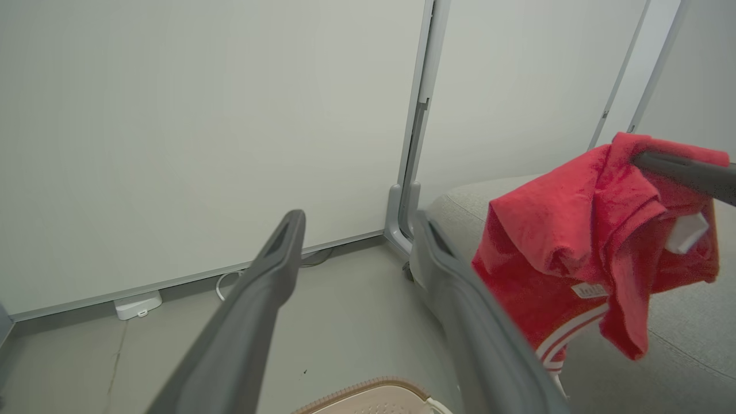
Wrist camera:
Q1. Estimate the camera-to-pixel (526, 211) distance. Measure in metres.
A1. 0.172 meters

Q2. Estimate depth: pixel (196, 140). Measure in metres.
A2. 0.561 meters

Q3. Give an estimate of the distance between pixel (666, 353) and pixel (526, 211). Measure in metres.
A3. 0.310 meters

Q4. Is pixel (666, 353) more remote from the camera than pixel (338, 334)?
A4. nope

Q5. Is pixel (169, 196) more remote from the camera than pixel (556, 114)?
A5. nope

